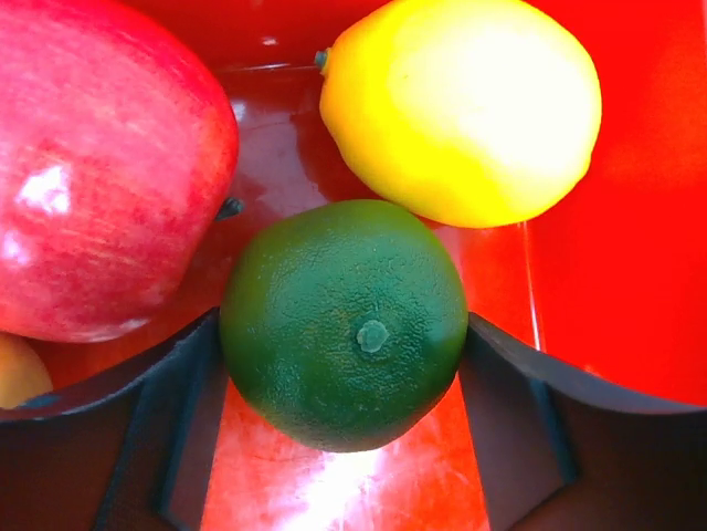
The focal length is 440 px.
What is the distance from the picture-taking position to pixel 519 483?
0.277 ft

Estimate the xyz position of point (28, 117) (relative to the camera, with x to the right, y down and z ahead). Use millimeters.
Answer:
(-56, -26, 74)

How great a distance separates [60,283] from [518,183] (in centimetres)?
11.5

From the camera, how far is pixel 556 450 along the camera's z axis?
0.069 metres

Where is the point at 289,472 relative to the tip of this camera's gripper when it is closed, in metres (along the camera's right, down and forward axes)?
(-0.021, 0.058, 0.012)

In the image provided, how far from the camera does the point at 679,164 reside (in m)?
0.122

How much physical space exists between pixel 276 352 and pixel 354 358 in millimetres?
18

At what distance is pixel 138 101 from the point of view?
3.28 inches

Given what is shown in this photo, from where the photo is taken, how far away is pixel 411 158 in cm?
11.9

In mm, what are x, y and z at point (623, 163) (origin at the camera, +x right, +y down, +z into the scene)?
(86, -33, 137)

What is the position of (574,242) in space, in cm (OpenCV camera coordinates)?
(8.2, -0.9, 16.0)

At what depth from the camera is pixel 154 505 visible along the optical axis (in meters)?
0.080

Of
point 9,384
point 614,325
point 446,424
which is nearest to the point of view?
point 9,384

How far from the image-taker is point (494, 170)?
0.120 metres

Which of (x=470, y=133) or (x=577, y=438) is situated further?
(x=470, y=133)

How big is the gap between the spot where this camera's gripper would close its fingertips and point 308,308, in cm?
5.0

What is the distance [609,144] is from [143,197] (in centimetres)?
13.9

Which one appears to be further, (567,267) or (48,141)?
(567,267)

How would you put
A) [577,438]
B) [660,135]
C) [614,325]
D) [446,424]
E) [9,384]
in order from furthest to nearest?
[446,424]
[614,325]
[660,135]
[9,384]
[577,438]

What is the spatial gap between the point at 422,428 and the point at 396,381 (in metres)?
0.082

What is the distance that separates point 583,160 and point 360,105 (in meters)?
0.066

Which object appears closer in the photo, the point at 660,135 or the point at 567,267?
the point at 660,135

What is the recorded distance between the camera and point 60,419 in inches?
2.20

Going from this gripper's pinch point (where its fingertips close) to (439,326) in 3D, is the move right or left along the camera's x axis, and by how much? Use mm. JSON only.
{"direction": "right", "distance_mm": 25}

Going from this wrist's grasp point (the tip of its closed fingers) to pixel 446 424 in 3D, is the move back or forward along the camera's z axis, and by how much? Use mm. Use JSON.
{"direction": "forward", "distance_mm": 27}

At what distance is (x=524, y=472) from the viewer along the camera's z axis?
0.270 feet

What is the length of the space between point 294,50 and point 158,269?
89 millimetres
